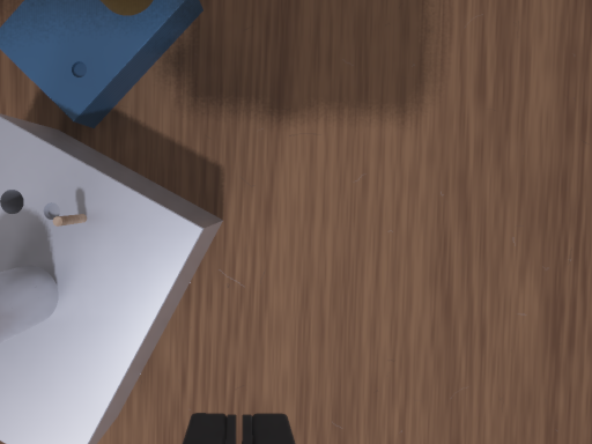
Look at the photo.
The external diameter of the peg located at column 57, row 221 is 0.4 centimetres.
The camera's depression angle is 87°.
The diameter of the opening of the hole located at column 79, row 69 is 0.9 centimetres.
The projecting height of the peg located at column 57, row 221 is 2.7 centimetres.
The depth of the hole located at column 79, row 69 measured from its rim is 0.3 centimetres.
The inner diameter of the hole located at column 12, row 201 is 1.2 centimetres.
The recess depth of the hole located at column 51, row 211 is 0.5 centimetres.
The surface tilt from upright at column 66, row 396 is 90°.
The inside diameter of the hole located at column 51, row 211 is 0.8 centimetres.
